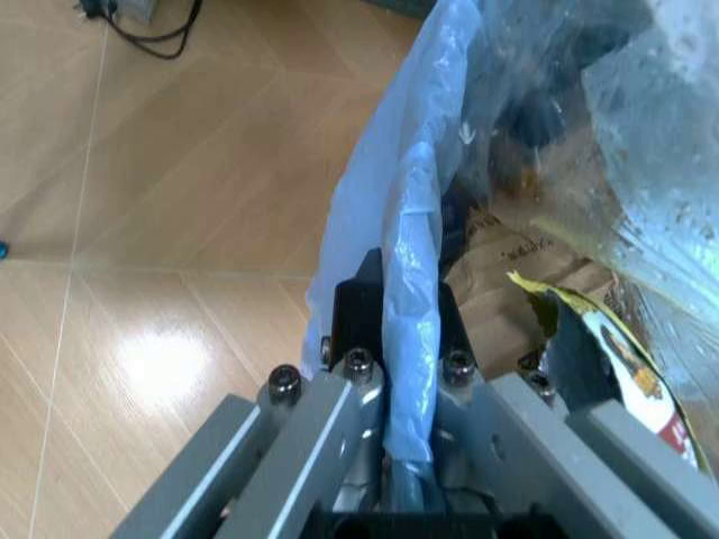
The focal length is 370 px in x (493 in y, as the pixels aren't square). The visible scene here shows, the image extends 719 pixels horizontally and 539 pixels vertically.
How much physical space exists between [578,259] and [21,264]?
93.0 cm

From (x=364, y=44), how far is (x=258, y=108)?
316 millimetres

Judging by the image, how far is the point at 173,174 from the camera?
79.8cm

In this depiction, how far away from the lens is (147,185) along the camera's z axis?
0.782 meters

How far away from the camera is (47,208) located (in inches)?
28.80

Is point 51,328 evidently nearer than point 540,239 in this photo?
No

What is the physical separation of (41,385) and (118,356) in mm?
132

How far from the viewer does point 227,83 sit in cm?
86.2

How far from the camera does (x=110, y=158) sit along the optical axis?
0.774 meters

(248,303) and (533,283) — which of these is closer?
(533,283)

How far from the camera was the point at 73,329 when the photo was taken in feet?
2.315

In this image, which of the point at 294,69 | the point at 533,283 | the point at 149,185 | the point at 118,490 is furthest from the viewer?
the point at 294,69

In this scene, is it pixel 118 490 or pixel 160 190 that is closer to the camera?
pixel 118 490

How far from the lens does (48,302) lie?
704 mm

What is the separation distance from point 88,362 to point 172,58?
0.530 m

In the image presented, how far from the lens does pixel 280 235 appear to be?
2.717 ft

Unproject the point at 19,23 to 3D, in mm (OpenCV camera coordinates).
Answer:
(-725, -399, 781)

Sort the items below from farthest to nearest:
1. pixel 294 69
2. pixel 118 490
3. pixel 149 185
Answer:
pixel 294 69 > pixel 149 185 > pixel 118 490

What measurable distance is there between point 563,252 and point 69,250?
0.883m

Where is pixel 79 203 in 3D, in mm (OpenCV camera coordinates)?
(-574, -104, 746)

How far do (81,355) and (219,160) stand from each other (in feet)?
1.323

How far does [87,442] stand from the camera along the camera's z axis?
2.225ft

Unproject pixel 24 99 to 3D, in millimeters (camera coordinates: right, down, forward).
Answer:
(-696, -269, 757)
